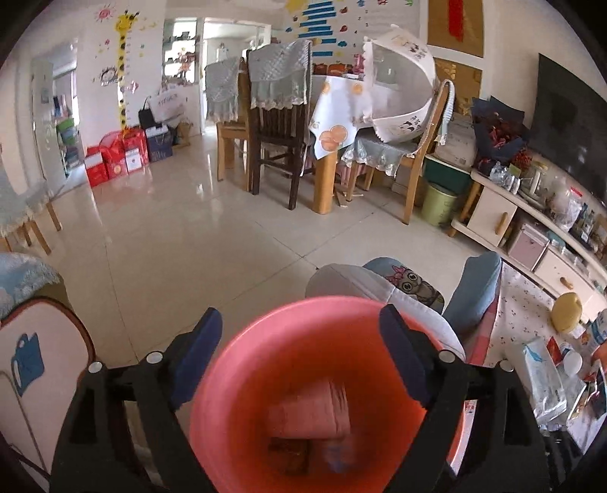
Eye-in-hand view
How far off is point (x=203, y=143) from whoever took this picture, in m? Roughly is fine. approximately 2.63 m
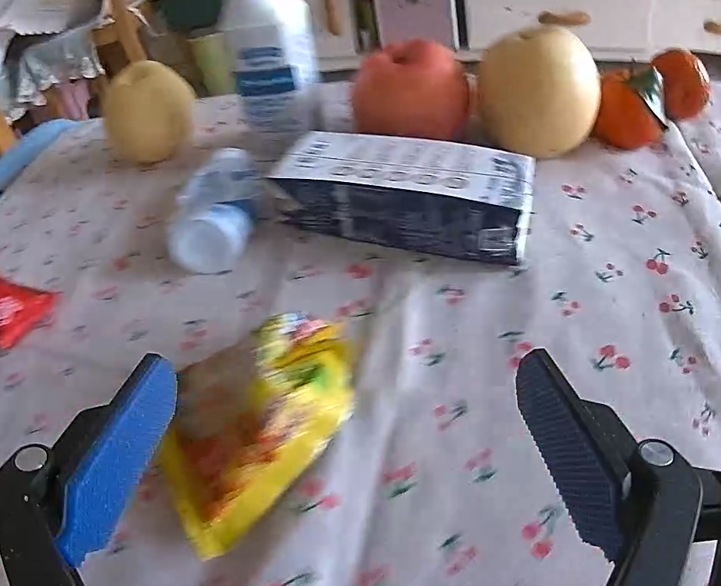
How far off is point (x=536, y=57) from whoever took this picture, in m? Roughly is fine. approximately 0.23 m
